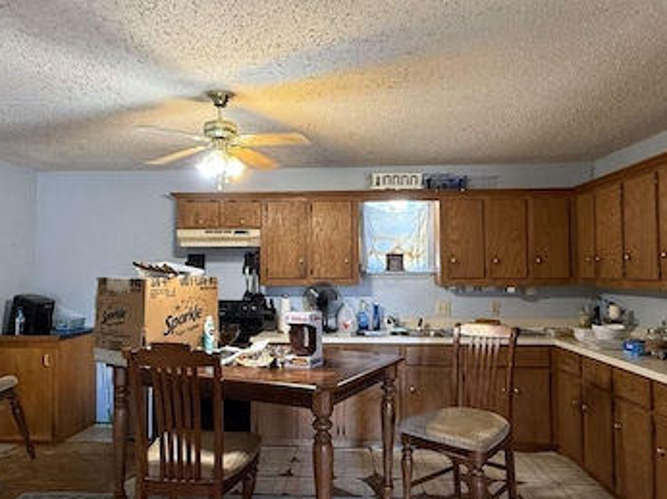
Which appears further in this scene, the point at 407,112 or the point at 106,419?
the point at 106,419

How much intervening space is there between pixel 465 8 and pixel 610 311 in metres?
3.05

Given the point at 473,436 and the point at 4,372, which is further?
the point at 4,372

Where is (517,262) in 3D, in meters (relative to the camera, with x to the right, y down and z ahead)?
(1.58, 0.11, 4.20)

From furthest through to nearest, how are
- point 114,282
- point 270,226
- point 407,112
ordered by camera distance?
point 270,226, point 407,112, point 114,282

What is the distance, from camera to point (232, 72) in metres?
2.30

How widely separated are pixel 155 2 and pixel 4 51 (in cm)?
87

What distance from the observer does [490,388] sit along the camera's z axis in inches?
117

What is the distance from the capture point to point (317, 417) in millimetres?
2088

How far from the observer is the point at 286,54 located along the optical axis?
2140mm

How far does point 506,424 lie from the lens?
2675mm

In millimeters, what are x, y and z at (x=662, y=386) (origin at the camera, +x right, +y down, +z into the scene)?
(1723, 719, 2586)

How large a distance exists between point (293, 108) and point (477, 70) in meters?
1.07

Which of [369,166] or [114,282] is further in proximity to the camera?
[369,166]

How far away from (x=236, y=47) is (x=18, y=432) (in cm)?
377

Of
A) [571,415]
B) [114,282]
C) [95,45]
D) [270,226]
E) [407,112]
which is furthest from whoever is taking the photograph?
[270,226]

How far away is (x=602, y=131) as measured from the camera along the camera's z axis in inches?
138

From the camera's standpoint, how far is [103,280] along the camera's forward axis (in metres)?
2.55

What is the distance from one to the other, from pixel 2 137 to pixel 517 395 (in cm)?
440

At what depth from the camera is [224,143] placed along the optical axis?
261cm

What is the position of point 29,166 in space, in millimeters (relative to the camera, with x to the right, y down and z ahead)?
(-2883, -787, 4411)

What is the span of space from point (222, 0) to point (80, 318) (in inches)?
152

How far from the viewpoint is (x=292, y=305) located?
4465 mm
